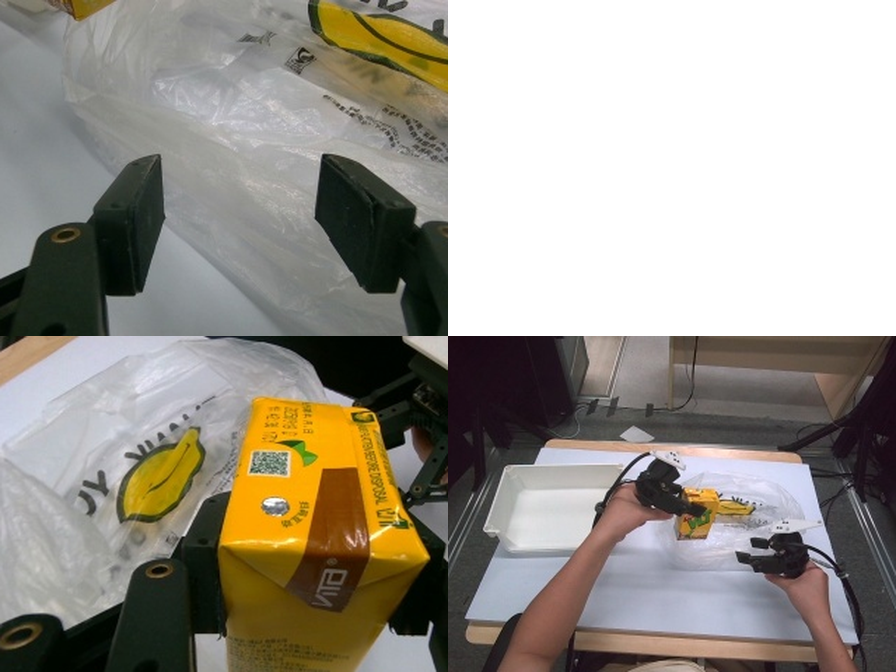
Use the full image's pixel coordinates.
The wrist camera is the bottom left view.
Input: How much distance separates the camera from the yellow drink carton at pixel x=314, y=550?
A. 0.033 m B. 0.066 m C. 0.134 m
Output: B.
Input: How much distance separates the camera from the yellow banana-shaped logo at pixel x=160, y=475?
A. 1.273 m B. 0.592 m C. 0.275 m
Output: C.
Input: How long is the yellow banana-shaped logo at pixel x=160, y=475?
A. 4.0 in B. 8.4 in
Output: A.
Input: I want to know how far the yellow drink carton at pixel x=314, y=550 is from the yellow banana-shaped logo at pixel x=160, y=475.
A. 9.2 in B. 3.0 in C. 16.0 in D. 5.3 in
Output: A.
